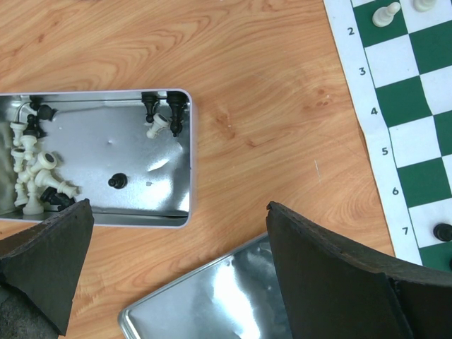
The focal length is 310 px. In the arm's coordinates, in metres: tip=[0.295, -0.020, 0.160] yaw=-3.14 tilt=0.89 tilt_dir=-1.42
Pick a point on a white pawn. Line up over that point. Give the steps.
White pawn: pixel (160, 123)
Where the gripper would land: (207, 188)
Offset right in the picture ≈ -0.043 m
Offset up in the picture ≈ 0.061 m
Picture right, in the arm's axes = (cos(yaw), sin(yaw)) = (cos(-3.14), sin(-3.14)) = (-1.000, -0.002)
Picture up, in the arm's axes = (-sin(yaw), cos(yaw)) = (0.002, -1.000)
Move = offset right × picture right + offset up × picture up = -0.043 × (-1.000, -0.002) + 0.061 × (0.002, -1.000) = (0.043, -0.061) m
Target = tip + move = (0.295, -0.020) + (0.043, -0.061) = (0.338, -0.081) m
Distance to move = √(0.043² + (-0.061)²) = 0.075 m
Lined up to begin with (within 0.02 m)? 0.075 ≥ 0.02, so no
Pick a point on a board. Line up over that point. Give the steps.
Board: pixel (408, 60)
Where the gripper would land: (207, 188)
Offset right in the picture ≈ 0.174 m
Offset up in the picture ≈ 0.116 m
Picture right, in the arm's axes = (cos(yaw), sin(yaw)) = (cos(-3.14), sin(-3.14)) = (-1.000, -0.002)
Picture up, in the arm's axes = (-sin(yaw), cos(yaw)) = (0.002, -1.000)
Move = offset right × picture right + offset up × picture up = 0.174 × (-1.000, -0.002) + 0.116 × (0.002, -1.000) = (-0.174, -0.116) m
Target = tip + move = (0.295, -0.020) + (-0.174, -0.116) = (0.121, -0.136) m
Distance to move = √((-0.174)² + (-0.116)²) = 0.209 m
Lined up to begin with (within 0.02 m)? 0.209 ≥ 0.02, so no
